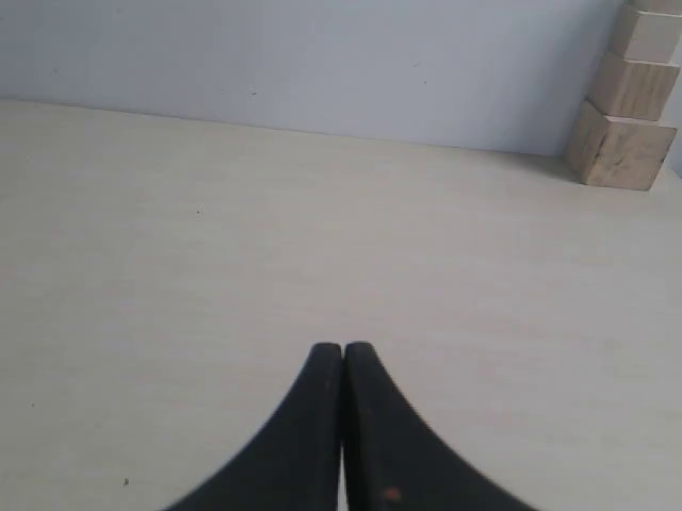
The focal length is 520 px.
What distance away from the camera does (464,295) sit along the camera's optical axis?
1.396 feet

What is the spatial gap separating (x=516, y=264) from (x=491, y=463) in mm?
210

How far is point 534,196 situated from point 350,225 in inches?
8.87

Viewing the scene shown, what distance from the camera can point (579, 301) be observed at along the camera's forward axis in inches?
17.09

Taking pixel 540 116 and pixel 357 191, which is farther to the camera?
pixel 540 116

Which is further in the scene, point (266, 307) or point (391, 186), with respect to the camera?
point (391, 186)

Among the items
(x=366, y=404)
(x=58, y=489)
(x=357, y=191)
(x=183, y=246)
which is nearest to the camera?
(x=366, y=404)

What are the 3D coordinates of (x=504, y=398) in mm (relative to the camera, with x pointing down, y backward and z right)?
(106, -343, 107)

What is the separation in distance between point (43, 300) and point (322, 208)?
9.84 inches

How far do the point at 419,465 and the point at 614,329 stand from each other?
1.307 feet

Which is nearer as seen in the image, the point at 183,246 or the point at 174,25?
the point at 183,246

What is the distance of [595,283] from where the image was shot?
45.8 centimetres

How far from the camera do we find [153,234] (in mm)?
452

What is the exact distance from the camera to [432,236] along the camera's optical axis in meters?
0.494

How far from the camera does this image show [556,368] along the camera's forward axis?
369 mm

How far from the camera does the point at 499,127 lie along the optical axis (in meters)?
0.650

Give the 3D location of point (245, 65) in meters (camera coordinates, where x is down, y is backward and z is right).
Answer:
(-0.198, -0.618, -0.109)

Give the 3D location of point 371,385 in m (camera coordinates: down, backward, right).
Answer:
(0.027, -0.094, 0.006)

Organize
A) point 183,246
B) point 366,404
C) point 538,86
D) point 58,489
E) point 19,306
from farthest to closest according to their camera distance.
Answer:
point 538,86 > point 183,246 > point 19,306 > point 58,489 > point 366,404

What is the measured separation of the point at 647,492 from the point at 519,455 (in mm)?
71

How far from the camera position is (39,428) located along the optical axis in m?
0.294

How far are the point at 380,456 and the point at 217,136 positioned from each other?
0.590m

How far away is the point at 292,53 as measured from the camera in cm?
60.8
